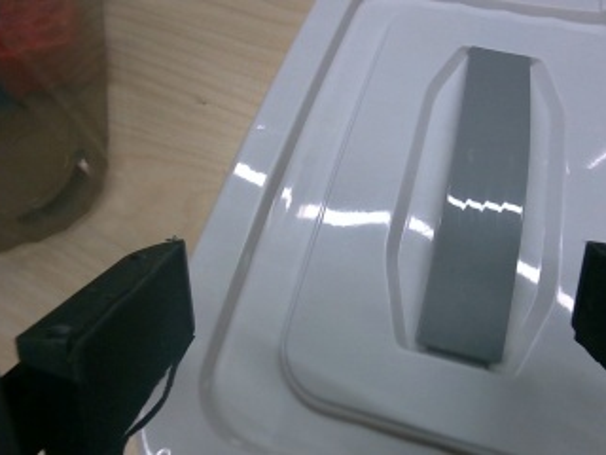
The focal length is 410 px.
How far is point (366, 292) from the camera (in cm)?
12.6
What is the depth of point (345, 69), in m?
0.17
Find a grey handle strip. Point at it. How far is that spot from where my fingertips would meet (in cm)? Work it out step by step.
Where the fingertips would meet: at (378, 251), depth ≈ 11.2 cm
Grey handle strip: at (489, 200), depth ≈ 13.4 cm
Forward = object depth − fingertip depth = 13.4 − 11.2 = 2.2 cm
Right of the fingertips ≈ 3.8 cm
Down from the fingertips ≈ -1.5 cm
Total distance = √(forward² + right² + down²) = √(2.2² + 3.8² + (-1.5)²) = 4.6 cm
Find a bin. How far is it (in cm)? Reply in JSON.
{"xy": [21, 133], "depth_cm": 16.7}
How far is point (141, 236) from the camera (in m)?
0.15
